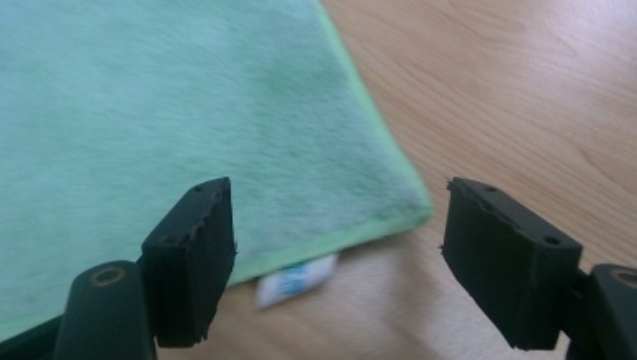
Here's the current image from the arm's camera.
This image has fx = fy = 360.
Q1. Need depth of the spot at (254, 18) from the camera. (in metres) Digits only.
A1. 0.166

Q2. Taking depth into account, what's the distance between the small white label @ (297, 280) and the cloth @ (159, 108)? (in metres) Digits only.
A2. 0.089

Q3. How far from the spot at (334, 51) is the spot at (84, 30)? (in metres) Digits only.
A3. 0.116

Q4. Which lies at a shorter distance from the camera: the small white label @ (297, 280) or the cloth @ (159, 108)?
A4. small white label

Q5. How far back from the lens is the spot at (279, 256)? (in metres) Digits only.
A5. 0.120

